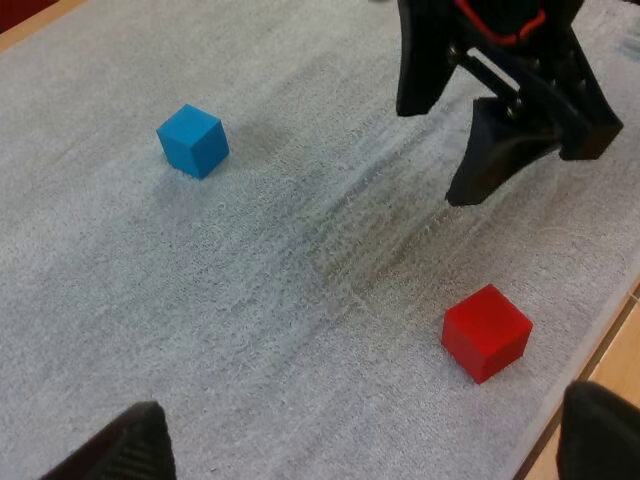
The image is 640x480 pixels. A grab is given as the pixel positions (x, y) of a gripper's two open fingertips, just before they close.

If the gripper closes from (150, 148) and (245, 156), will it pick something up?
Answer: Yes

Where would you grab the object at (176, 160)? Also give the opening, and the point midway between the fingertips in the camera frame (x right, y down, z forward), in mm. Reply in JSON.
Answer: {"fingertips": [[164, 181], [226, 122]], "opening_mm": 85, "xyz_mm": [-121, -89, 541]}

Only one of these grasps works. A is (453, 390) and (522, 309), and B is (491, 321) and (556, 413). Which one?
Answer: A

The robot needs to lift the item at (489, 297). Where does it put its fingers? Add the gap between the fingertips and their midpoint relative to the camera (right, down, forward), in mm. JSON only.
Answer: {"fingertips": [[444, 306], [509, 390]], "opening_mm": 72, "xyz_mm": [95, 64, 408]}

